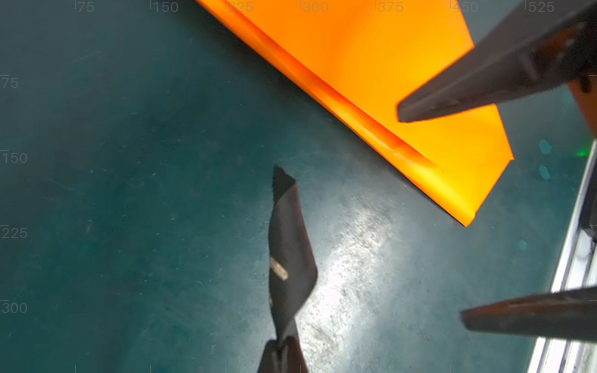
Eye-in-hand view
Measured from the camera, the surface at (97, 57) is 210 mm away.
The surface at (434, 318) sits 298 mm from the camera.
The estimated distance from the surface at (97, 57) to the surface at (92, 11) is 31 mm.
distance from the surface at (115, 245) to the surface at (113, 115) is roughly 84 mm
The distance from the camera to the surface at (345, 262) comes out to 269 mm.
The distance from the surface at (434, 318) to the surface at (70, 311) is 294 mm.
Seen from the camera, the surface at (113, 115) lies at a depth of 211 mm.
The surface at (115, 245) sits 205 mm from the camera.
